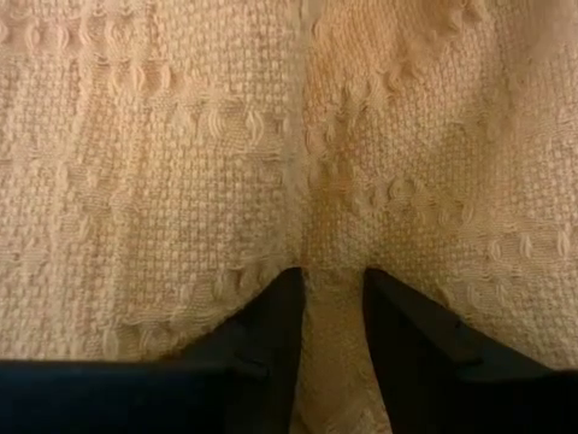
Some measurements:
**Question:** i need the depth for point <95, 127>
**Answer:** ~97mm

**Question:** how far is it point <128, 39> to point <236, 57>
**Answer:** ~29mm

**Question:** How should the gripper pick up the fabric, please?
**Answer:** Pinch a raised fold gently between the fingers and lift slowly so the weave doesn't snag.

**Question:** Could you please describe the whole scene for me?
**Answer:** A yellowish-tan woven fabric with a raised, textured pattern fills nearly the whole view, with soft folds and shadows towards the upper right. At the bottom, the two dark fingers of a gripper reach in over the fabric with a gap between them.

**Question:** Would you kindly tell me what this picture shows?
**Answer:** It shows a close-up of a yellowish-tan textured cloth with two dark gripper fingers at the bottom of the view.

